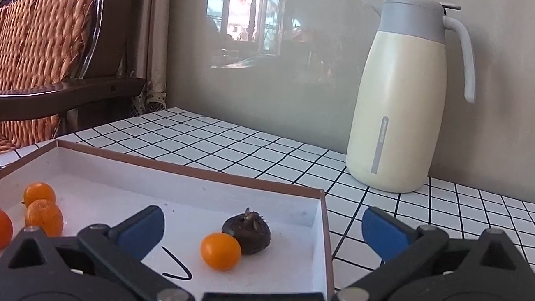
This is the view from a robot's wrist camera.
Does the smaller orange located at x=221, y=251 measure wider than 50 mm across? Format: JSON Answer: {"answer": false}
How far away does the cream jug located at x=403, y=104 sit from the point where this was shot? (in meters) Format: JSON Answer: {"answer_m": 0.380}
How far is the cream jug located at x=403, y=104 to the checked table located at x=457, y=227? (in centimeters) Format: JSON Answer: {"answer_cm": 18.0}
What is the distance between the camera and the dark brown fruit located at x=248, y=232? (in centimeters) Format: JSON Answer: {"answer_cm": 26.1}
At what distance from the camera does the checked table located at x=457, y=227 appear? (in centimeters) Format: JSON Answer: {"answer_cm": 32.9}
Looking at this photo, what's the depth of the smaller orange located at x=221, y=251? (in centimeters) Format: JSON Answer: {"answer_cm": 23.6}
